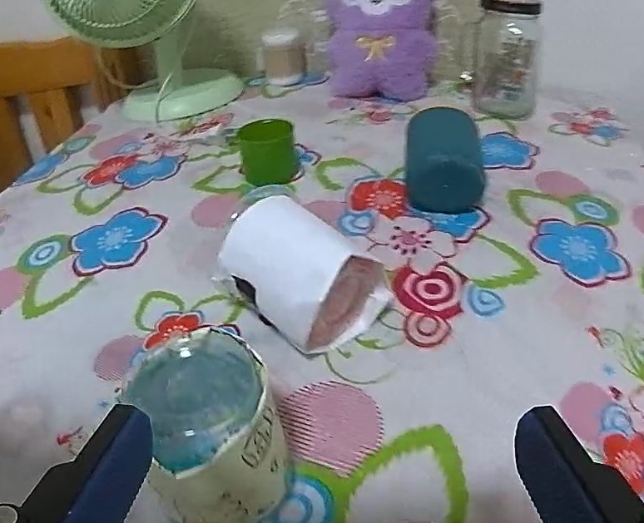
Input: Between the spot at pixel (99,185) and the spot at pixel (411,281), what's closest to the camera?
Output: The spot at pixel (411,281)
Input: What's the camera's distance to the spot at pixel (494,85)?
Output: Approx. 0.544 m
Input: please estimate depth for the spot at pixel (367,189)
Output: Approx. 0.440 m
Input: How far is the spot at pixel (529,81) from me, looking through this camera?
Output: Approx. 0.529 m
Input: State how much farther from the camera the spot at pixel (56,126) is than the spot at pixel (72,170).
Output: Approx. 0.297 m
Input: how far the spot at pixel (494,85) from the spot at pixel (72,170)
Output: Approx. 0.494 m
